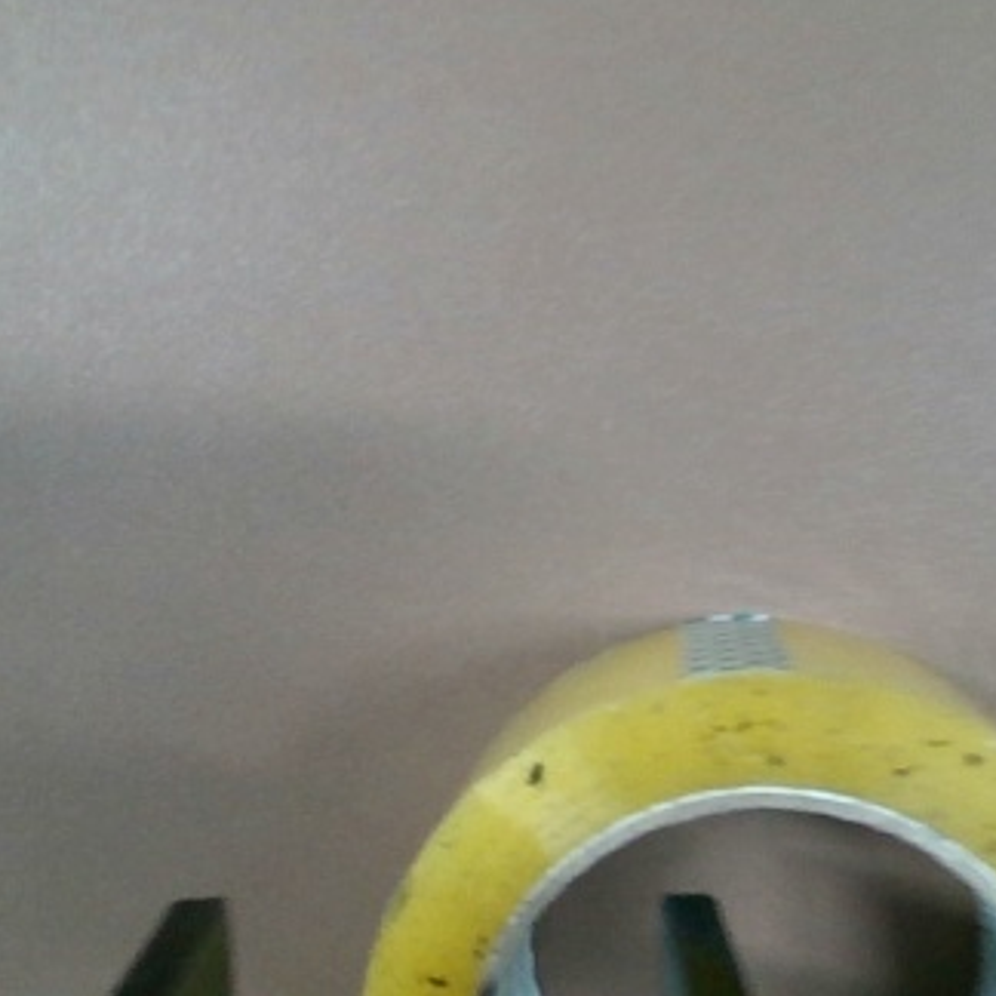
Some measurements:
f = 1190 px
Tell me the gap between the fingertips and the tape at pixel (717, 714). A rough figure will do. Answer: approx. 2 in
